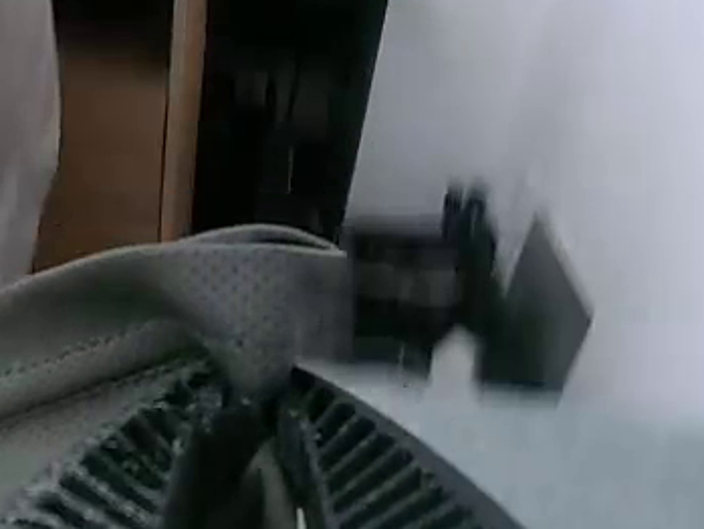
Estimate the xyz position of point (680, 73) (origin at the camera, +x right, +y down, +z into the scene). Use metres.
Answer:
(0.329, -0.192, 0.928)

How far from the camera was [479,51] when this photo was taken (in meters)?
1.397

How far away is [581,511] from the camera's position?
501mm

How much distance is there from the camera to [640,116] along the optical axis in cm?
101.2

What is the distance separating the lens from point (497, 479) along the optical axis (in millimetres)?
510

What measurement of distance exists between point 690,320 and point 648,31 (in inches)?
12.33

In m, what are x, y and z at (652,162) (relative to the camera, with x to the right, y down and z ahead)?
(0.320, -0.109, 0.991)

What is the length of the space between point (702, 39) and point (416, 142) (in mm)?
651

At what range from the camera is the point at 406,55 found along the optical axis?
4.632 feet

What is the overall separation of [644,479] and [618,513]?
3.1cm

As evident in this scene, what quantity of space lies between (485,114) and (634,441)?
0.985 m

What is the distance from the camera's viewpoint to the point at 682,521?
500mm

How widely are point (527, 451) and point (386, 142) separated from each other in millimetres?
1015

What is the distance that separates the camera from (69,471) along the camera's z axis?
0.102 m

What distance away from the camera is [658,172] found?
0.978m

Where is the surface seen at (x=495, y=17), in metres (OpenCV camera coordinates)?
(0.214, -0.369, 1.359)

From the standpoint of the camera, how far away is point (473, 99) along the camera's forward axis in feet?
4.757

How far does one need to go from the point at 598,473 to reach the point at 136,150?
0.769 m
